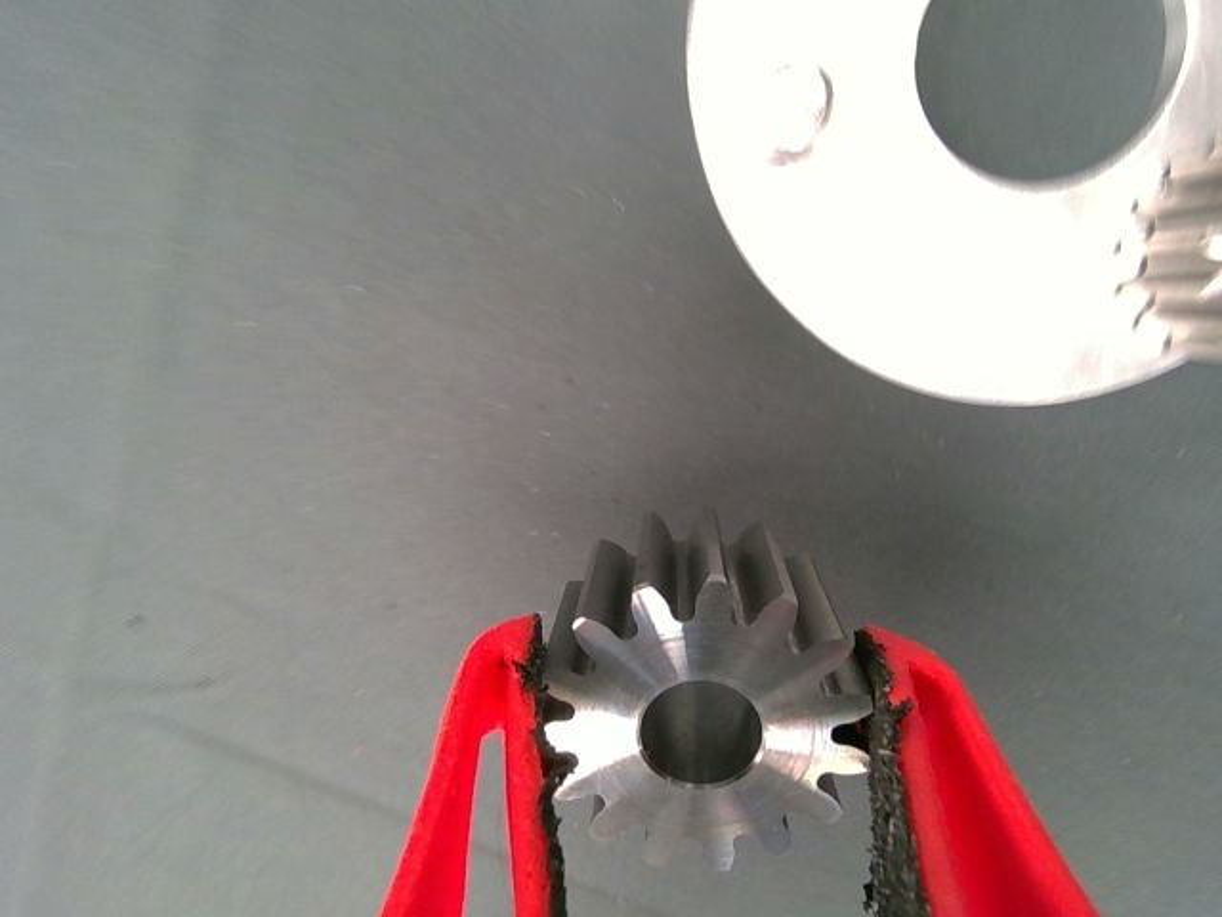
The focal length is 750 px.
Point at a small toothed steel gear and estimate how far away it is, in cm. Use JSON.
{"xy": [701, 667], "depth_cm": 8.7}
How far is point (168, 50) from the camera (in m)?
0.159
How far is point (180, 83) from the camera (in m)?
0.161
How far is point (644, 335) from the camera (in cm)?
16.6
